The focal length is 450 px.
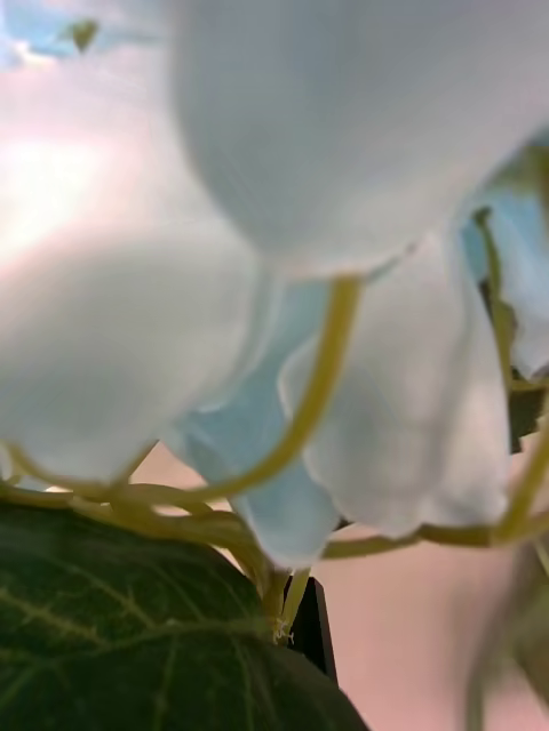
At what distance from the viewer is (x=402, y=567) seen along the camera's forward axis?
0.160m

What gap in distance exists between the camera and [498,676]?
167 millimetres

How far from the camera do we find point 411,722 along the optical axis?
0.562ft

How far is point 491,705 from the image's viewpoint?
0.557 feet

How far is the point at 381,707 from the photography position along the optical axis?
0.558 feet

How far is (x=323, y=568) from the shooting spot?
15.9 centimetres

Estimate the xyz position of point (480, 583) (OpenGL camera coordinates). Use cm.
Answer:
(7.6, -7.9, -16.1)

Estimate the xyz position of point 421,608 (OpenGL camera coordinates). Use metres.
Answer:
(0.055, -0.089, -0.163)

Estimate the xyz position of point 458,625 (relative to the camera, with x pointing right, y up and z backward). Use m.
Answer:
(0.069, -0.096, -0.164)

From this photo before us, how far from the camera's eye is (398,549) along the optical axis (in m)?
0.159

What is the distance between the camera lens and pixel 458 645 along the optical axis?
0.542 ft

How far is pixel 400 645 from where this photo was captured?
0.542ft
